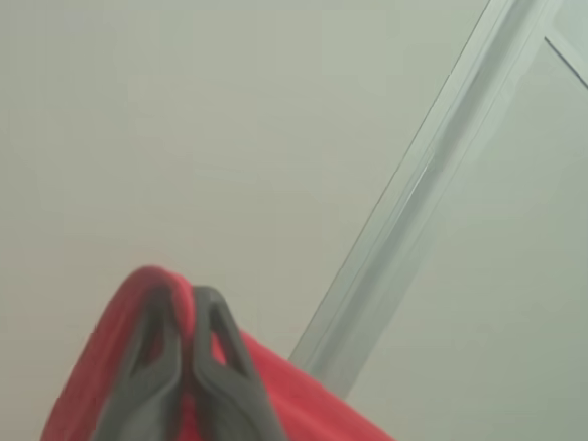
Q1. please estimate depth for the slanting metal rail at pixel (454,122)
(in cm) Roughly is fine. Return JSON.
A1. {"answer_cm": 53}

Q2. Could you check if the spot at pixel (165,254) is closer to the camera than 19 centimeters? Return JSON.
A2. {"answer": false}

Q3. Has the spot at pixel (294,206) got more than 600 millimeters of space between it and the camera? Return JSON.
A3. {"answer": false}

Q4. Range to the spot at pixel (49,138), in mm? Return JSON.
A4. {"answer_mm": 336}

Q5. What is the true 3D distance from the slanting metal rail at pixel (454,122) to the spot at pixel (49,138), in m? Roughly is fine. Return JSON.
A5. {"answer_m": 0.38}

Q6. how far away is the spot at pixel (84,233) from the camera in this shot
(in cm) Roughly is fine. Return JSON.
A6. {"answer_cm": 35}

